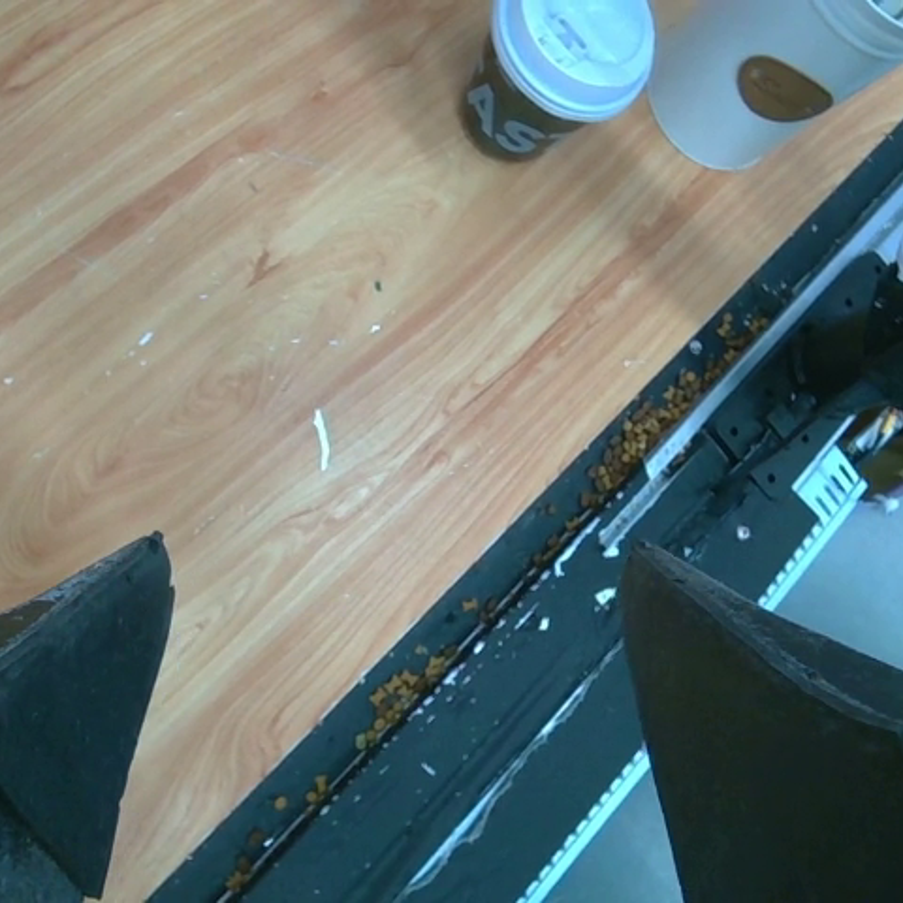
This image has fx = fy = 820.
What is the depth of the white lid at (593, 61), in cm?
43.2
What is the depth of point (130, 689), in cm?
12.6
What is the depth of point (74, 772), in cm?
10.4
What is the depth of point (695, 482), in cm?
52.0
